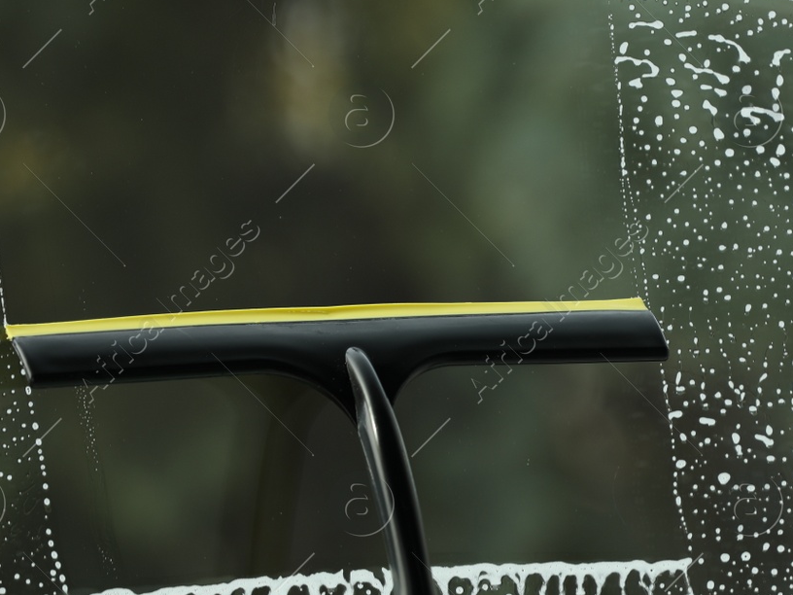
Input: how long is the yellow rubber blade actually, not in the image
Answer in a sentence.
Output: It's 288 mm long.
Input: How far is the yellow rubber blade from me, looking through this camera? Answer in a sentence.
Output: It's roughly 702 mm from the lens.
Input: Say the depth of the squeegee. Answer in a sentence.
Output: The camera is 661 mm from the squeegee.
